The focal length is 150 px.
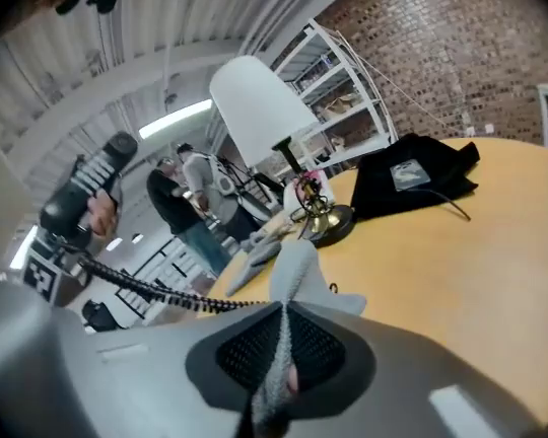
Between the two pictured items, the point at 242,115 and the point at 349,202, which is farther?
the point at 349,202

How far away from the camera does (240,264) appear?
46.1 centimetres

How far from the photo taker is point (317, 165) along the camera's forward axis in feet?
6.424

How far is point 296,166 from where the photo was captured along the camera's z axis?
11.35 inches

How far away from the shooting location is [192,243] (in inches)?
49.42

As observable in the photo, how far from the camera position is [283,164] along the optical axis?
10.526 ft

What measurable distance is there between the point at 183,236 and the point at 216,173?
2.038ft

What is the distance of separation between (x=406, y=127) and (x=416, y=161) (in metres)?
1.797

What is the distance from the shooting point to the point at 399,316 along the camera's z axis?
111 mm

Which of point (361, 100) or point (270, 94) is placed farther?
point (361, 100)

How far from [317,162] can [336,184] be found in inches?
63.43

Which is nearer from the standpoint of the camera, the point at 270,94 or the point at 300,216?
the point at 270,94

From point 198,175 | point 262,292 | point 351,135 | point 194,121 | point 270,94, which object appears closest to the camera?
point 270,94

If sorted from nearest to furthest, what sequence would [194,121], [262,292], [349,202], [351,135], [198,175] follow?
[262,292]
[349,202]
[198,175]
[351,135]
[194,121]

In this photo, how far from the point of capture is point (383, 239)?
0.695 ft

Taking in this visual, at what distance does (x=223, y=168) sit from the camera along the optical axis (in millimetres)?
1274

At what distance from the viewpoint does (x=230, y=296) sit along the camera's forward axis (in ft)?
1.096

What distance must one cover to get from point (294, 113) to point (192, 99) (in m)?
3.458

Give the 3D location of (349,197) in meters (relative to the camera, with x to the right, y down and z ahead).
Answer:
(0.215, -0.065, 0.403)

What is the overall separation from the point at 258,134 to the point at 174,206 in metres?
1.289

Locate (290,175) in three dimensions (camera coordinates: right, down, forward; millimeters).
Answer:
(277, -732, 2523)

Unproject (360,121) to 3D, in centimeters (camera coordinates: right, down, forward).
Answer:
(109.9, -129.9, 162.7)

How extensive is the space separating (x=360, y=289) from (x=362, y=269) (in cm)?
3.5
